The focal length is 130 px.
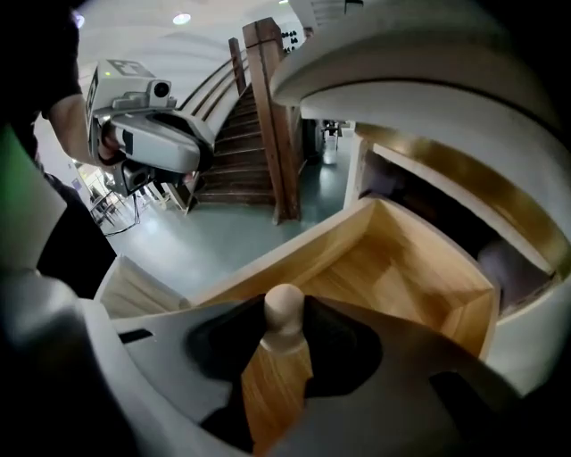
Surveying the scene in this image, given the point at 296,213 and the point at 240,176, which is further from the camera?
the point at 240,176

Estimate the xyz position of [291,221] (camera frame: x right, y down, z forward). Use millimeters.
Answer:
(38, -59, 1175)

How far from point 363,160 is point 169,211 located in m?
2.252

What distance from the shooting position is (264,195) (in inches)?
49.73

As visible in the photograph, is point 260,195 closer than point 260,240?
No

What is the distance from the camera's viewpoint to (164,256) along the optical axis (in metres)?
1.055

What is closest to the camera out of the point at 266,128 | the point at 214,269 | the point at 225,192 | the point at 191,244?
the point at 266,128

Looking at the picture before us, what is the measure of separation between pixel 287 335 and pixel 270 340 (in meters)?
0.016

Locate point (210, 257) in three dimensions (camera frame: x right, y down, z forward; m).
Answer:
(-0.634, 0.240, 1.008)

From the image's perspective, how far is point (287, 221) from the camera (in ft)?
3.867

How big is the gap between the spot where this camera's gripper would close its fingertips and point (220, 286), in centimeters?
6.3

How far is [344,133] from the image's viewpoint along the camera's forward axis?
3.328 m

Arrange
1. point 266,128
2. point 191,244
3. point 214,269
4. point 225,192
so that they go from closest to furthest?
point 266,128 → point 214,269 → point 191,244 → point 225,192

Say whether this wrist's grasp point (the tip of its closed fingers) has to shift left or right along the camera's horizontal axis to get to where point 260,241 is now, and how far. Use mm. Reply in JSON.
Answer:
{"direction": "left", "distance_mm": 209}

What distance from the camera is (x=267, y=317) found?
0.090 metres

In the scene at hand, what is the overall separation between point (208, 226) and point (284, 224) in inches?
30.79

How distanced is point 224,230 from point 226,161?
1003 millimetres

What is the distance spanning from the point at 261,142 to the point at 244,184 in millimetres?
608

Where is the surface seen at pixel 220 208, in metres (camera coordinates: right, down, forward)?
(-0.750, -0.228, 1.423)

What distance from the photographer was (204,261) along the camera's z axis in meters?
0.983

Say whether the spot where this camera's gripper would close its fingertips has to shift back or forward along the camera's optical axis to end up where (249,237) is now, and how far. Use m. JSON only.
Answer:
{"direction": "forward", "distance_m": 0.995}

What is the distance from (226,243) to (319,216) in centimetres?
85.9

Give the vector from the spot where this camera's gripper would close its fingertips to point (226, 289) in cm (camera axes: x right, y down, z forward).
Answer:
(-5.4, 0.8, 1.4)

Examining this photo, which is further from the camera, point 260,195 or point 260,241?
point 260,195

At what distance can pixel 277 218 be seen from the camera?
1126 mm

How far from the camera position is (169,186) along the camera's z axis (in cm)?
119.0

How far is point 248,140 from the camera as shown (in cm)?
151.9
